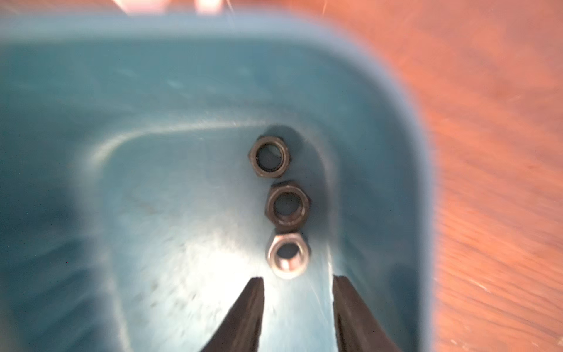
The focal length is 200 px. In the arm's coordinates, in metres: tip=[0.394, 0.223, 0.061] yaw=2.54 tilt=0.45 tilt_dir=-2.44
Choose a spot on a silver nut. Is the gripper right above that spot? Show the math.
Silver nut: pixel (288, 255)
Where the gripper would land: (294, 266)
Offset right in the picture ≈ -0.003 m
Offset up in the picture ≈ 0.005 m
Picture right, in the arm's axes = (cos(yaw), sin(yaw)) = (cos(2.54), sin(2.54)) = (-0.824, 0.566)
Picture up, in the arm's axes = (-sin(yaw), cos(yaw)) = (-0.566, -0.824)
Move = offset right × picture right + offset up × picture up = -0.003 × (-0.824, 0.566) + 0.005 × (-0.566, -0.824) = (0.000, -0.006) m
Goal = tip + move = (0.394, 0.223) + (0.000, -0.006) = (0.394, 0.217) m
Distance to move = √(0.000² + (-0.006)²) = 0.006 m
Lined up (within 0.02 m)? 0.006 < 0.02, so yes
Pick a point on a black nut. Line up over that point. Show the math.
Black nut: pixel (269, 157)
Where the gripper would land: (294, 266)
Offset right in the picture ≈ -0.016 m
Offset up in the picture ≈ 0.062 m
Picture right, in the arm's axes = (cos(yaw), sin(yaw)) = (cos(2.54), sin(2.54)) = (-0.824, 0.566)
Picture up, in the arm's axes = (-sin(yaw), cos(yaw)) = (-0.566, -0.824)
Move = offset right × picture right + offset up × picture up = -0.016 × (-0.824, 0.566) + 0.062 × (-0.566, -0.824) = (-0.022, -0.060) m
Goal = tip + move = (0.394, 0.223) + (-0.022, -0.060) = (0.372, 0.163) m
Distance to move = √((-0.022)² + (-0.060)²) = 0.064 m
Already lined up (within 0.02 m)? 0.064 ≥ 0.02, so no
